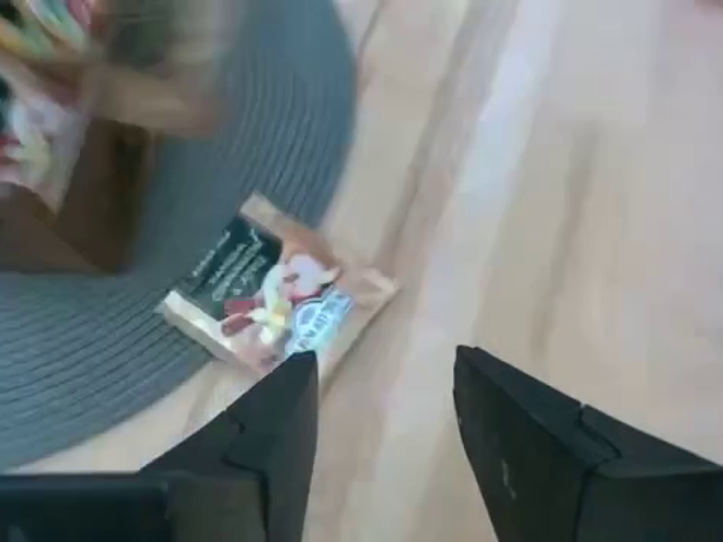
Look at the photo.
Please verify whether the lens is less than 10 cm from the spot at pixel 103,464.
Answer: No
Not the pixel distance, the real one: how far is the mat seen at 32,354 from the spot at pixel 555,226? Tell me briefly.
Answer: That's roughly 24.4 cm.
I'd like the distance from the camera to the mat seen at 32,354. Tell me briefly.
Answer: Roughly 21.6 cm.
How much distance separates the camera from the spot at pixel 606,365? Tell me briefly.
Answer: Estimated at 20.2 cm.
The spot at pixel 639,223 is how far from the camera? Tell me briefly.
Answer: 21.3 cm or so.
